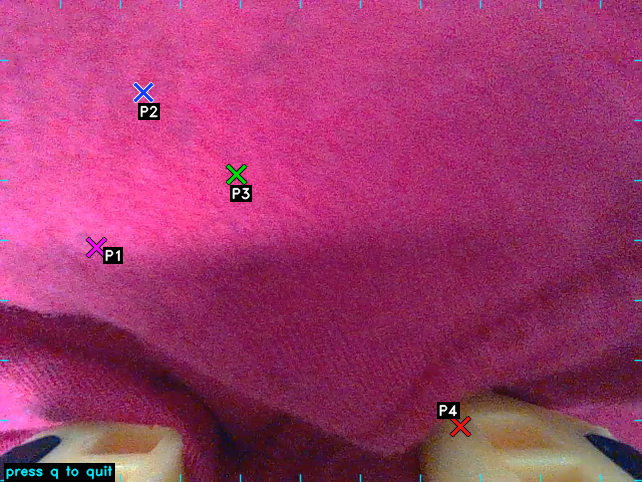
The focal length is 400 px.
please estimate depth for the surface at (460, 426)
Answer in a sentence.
Along the camera's viewing axis, the surface at (460, 426) is 6.8 cm out.
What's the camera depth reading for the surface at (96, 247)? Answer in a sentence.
The camera's distance to the surface at (96, 247) comes out to 6.2 cm.
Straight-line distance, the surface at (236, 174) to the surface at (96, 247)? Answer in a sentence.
A straight line from the surface at (236, 174) to the surface at (96, 247) would be 2.5 cm long.
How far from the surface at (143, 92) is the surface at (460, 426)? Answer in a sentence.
From the surface at (460, 426) to the surface at (143, 92) it is 7.7 cm.
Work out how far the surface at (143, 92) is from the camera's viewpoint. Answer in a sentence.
The camera depth at the surface at (143, 92) is 6.3 cm.
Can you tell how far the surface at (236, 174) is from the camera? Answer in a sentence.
The camera depth at the surface at (236, 174) is 6.3 cm.
